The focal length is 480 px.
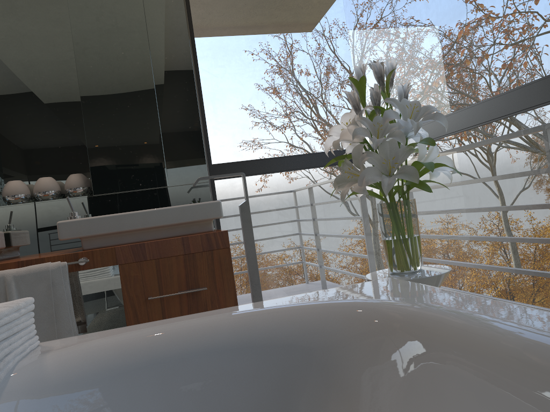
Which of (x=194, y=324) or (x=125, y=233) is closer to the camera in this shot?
(x=194, y=324)

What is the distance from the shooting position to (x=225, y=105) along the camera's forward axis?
5345 millimetres

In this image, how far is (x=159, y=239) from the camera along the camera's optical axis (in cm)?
229

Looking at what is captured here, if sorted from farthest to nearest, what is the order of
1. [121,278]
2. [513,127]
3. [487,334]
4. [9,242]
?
[513,127], [9,242], [121,278], [487,334]

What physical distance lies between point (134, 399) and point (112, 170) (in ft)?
5.48

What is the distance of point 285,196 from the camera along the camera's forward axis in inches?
211

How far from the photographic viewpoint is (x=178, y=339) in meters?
1.21

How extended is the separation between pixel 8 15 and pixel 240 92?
2861 mm

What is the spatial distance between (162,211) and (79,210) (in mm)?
589

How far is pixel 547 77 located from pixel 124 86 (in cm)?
202

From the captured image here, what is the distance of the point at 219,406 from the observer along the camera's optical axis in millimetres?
1169

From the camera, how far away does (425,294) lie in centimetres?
121

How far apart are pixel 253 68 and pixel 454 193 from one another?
2.68 m

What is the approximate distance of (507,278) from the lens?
41.0 metres

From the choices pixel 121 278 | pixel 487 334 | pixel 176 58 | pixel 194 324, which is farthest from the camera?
pixel 176 58

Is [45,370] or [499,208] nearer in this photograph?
[45,370]

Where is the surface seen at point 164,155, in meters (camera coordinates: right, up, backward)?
(-0.62, 0.26, -2.66)

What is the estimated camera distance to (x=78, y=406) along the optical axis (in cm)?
106

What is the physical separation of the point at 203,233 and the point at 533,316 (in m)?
1.68

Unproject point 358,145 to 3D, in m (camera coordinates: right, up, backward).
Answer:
(0.29, 0.20, -1.68)

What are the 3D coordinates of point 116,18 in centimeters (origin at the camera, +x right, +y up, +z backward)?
(-87, 101, -262)

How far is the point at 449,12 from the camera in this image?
3974 mm

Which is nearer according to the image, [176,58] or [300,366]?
[300,366]
